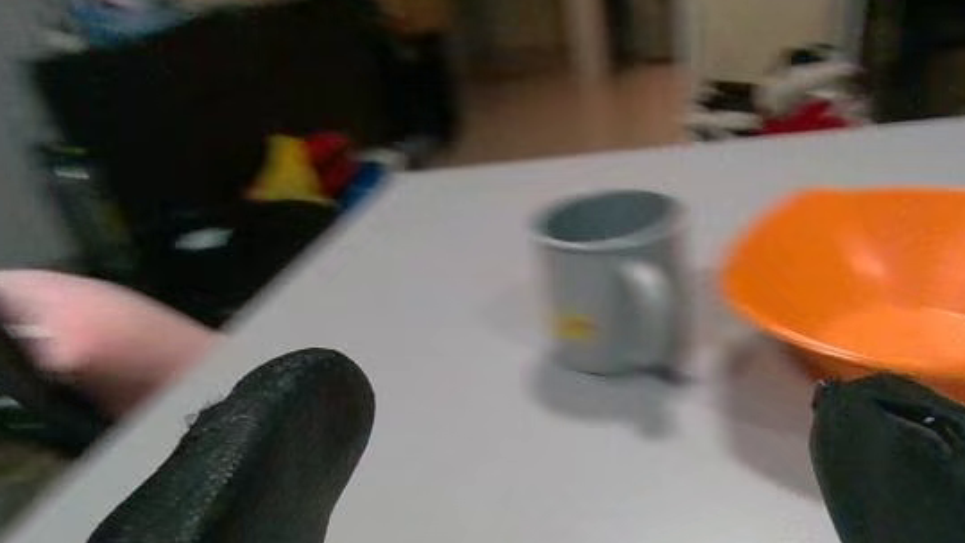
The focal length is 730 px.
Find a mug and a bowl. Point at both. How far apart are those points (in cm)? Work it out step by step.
Mug: at (613, 282), depth ≈ 36.0 cm
Bowl: at (924, 282), depth ≈ 39.4 cm
Difference across the image ≈ 17.3 cm
Depth difference = 39.4 − 36.0 = 3.4 cm
Distance = √(difference across the image² + depth difference²) = √(17.3² + 3.4²) = 17.6 cm
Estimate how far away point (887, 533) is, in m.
0.082
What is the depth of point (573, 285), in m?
0.371
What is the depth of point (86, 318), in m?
0.734
